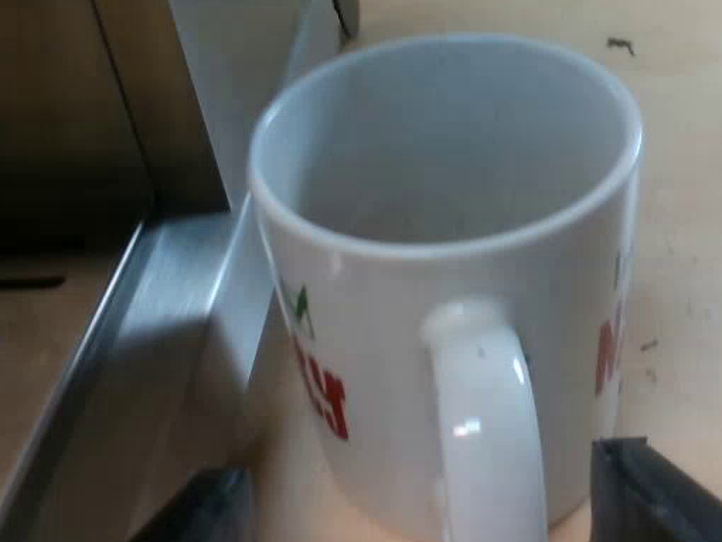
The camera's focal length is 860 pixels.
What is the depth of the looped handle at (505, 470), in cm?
13.9
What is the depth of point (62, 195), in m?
0.238
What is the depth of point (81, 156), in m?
0.230
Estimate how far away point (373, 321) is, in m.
0.165
